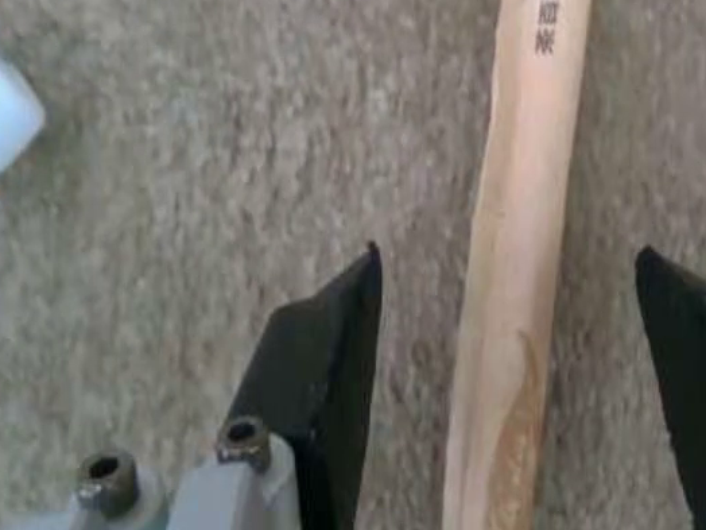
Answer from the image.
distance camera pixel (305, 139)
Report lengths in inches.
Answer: 5.8
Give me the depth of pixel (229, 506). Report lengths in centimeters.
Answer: 7.2
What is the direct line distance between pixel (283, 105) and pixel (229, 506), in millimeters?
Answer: 90
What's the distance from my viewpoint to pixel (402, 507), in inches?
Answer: 5.6
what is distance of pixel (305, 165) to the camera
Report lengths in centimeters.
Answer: 14.8
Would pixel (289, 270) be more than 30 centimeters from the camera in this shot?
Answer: no
